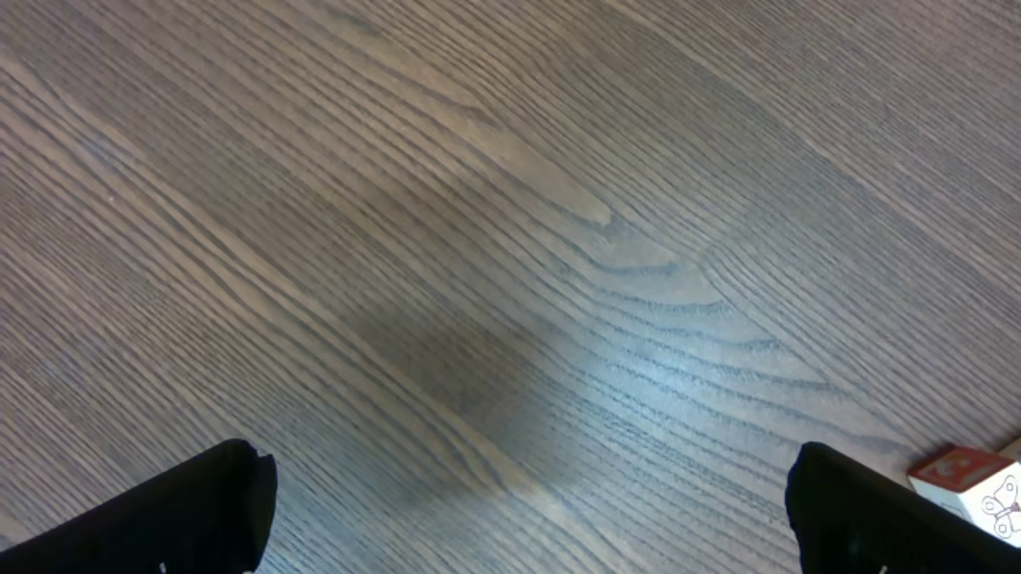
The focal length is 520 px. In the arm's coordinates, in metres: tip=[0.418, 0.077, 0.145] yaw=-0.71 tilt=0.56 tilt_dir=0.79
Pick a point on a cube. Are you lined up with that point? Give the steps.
Cube: at (965, 479)
Going straight down, the gripper lands at: (495, 390)
Offset right in the image ≈ 0.205 m
Offset up in the image ≈ -0.035 m
Image right, in the arm's axes = (cos(yaw), sin(yaw)) = (cos(-0.71), sin(-0.71)) = (0.758, -0.652)
Image up, in the arm's axes = (-sin(yaw), cos(yaw)) = (0.652, 0.758)
Move = offset right · image right + offset up · image up = 0.205 · (0.758, -0.652) + (-0.035) · (0.652, 0.758) = (0.133, -0.160) m
Goal = tip + move = (0.418, 0.077) + (0.133, -0.160) = (0.551, -0.083) m
Distance to move = √(0.133² + (-0.160)²) = 0.208 m
Lined up (within 0.02 m)? 0.208 ≥ 0.02, so no
